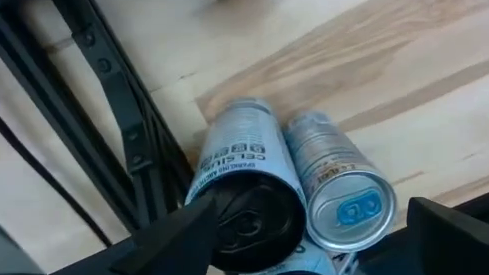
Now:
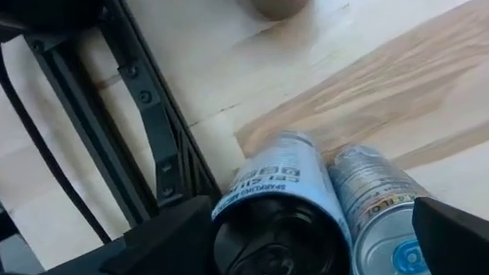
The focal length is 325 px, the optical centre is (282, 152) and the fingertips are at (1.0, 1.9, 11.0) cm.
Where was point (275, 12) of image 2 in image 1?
out of view
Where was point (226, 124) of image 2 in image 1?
[186, 90]
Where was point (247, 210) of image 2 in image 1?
[225, 185]
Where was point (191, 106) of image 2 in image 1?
[150, 72]
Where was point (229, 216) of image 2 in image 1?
[210, 191]
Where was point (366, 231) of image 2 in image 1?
[317, 194]
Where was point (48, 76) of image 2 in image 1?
out of view
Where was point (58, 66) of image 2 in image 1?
[1, 30]
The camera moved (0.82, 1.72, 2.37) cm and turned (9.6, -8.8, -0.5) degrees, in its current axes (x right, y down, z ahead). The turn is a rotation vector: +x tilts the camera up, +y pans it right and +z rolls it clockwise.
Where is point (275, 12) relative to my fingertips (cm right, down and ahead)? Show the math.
Same point in image 1: out of view, so can't triangulate
Depth by eye ≈ 23.2 cm
Right of the camera = (x - centre x) * depth / focal length = (275 - 282) * 23.2 / 325 = -0.5 cm
Down from the camera = (y - centre y) * depth / focal length = (12 - 152) * 23.2 / 325 = -10.0 cm
From the fingertips = (right, down, depth) - fingertips = (-0.5, -10.0, 23.2) - (1.0, 1.9, 11.0) = (-1.5, -11.9, 12.2) cm
If I closed now, would that point be between the fingertips? no
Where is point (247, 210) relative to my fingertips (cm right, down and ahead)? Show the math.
Same point in image 1: (225, 185)
Lens distortion: small
With the camera's turn undone = (225, 185) rotated by (-9.6, 8.8, 0.5) degrees = (274, 240)
Parallax in y = 240 - 210 = 30 px
Pixels from centre = 240 - 152 = 88 px
Depth = (focal length * move down - pixels from centre * move ahead) / parallax = (325 * 1.72 - 88 * 2.37) / 30 = (559 - 208.56) / 30 = 350.44 / 30 = 11.7 cm
Right of the camera = (x - centre x) * depth / focal length = (247 - 282) * 11.7 / 325 = -1.3 cm
Down from the camera = (y - centre y) * depth / focal length = (210 - 152) * 11.7 / 325 = 2.1 cm
From the fingertips = (right, down, depth) - fingertips = (-1.3, 2.1, 11.7) - (1.0, 1.9, 11.0) = (-2.3, 0.2, 0.7) cm
If I closed now, would that point be between the fingertips? maybe
